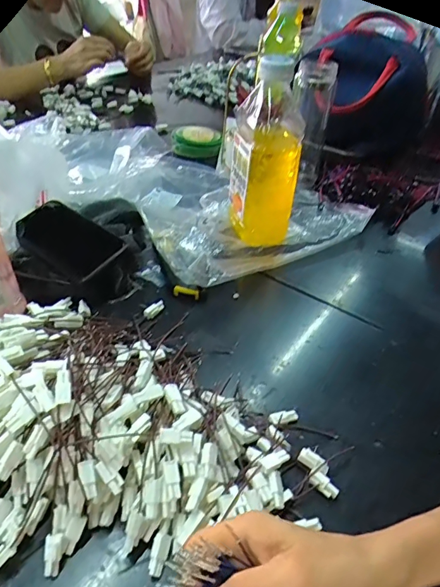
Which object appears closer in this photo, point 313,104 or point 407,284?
point 407,284

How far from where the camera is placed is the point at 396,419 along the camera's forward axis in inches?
15.81

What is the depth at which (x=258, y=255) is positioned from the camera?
1.899ft

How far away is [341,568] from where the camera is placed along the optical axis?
0.239 m

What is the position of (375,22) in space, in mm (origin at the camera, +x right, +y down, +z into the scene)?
(334, -580, 926)

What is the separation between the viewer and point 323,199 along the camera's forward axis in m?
0.708

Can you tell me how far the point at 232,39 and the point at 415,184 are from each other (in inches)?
49.03

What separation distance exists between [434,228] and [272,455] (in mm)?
531

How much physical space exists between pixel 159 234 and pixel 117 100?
69.4cm

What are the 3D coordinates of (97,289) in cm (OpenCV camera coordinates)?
(-14.2, -0.5, 50.2)

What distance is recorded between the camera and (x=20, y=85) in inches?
41.26

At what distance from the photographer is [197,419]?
34.8 centimetres

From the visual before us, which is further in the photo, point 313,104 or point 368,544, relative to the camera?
point 313,104

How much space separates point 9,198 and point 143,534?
0.483 m

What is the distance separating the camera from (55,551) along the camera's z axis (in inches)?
11.56

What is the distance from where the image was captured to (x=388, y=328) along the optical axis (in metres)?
0.500

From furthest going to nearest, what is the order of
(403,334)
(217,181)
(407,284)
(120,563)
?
(217,181) → (407,284) → (403,334) → (120,563)

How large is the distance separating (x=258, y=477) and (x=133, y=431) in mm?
101

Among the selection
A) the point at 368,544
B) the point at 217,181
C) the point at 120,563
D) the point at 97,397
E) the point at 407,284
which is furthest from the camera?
the point at 217,181

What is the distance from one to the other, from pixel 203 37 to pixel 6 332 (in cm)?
187.8

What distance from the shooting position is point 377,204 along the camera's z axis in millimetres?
685

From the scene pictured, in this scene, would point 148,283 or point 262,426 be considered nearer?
point 262,426

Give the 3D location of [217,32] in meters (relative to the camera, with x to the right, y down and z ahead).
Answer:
(-0.009, -1.061, 1.760)
